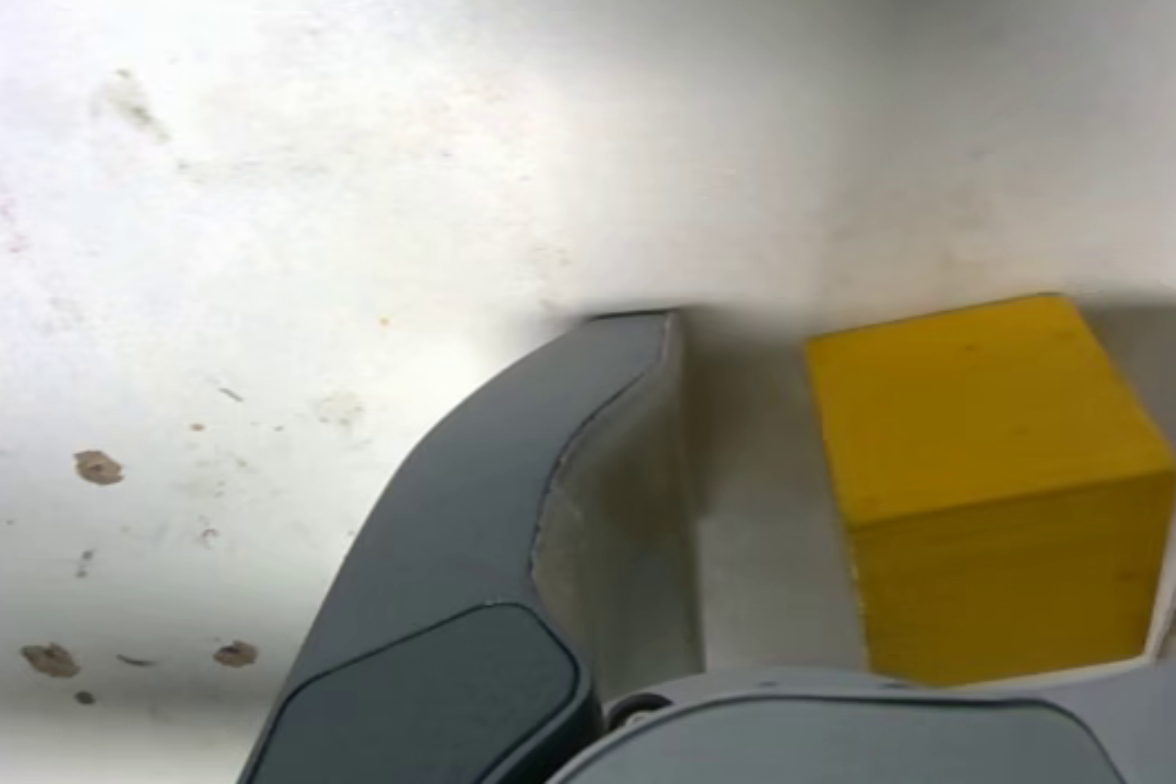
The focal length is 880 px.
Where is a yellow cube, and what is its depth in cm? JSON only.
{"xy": [1004, 476], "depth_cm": 10.7}
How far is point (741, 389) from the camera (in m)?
0.144
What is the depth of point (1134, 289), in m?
0.133
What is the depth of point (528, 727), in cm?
6.6
